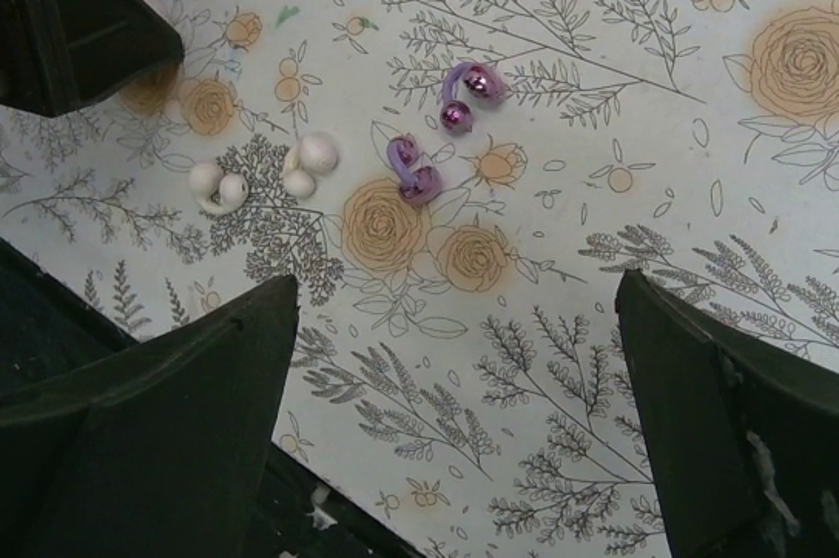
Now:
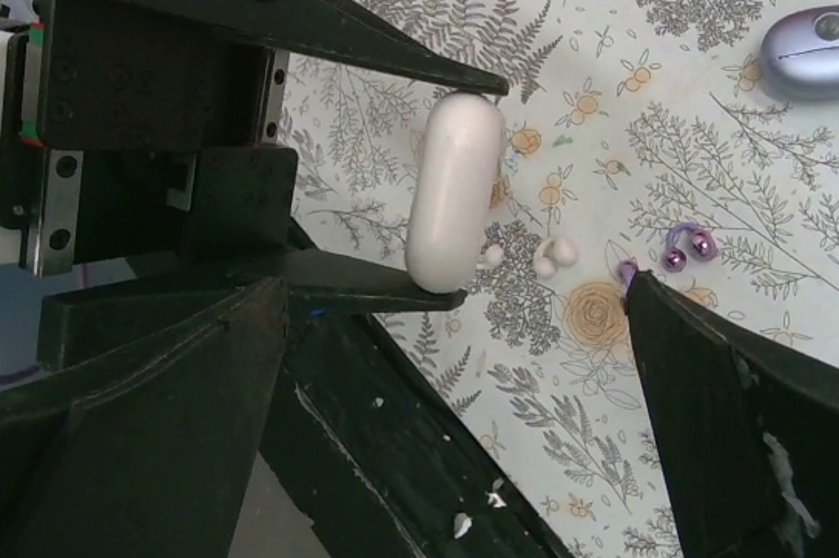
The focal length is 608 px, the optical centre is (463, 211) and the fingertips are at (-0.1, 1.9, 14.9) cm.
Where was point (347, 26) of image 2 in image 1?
out of view
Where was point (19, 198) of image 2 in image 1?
out of view
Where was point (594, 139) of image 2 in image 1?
out of view
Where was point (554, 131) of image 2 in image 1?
[274, 6]
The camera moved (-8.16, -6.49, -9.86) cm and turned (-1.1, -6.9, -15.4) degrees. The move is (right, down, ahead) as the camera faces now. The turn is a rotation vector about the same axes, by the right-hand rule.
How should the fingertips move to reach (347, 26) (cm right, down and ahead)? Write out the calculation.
Match in image 1: out of view, so can't triangulate
Depth by eye: about 17.5 cm
Right of the camera = (x - centre x) * depth / focal length = (347 - 463) * 17.5 / 608 = -3.3 cm
Down from the camera = (y - centre y) * depth / focal length = (26 - 211) * 17.5 / 608 = -5.3 cm
Offset = (right, down, depth) - fingertips = (-3.3, -5.3, 17.5) - (-0.1, 1.9, 14.9) = (-3.2, -7.2, 2.6) cm
Is that point where the fingertips would close? no
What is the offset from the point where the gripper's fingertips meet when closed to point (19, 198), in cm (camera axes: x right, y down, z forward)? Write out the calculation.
Match in image 1: out of view, so can't triangulate
Depth by eye: about 15.8 cm
Right of the camera: about -11.7 cm
Down from the camera: about -0.4 cm
Offset = (right, down, depth) - fingertips = (-11.7, -0.4, 15.8) - (-0.1, 1.9, 14.9) = (-11.6, -2.3, 0.9) cm
Is that point where the fingertips would close? no
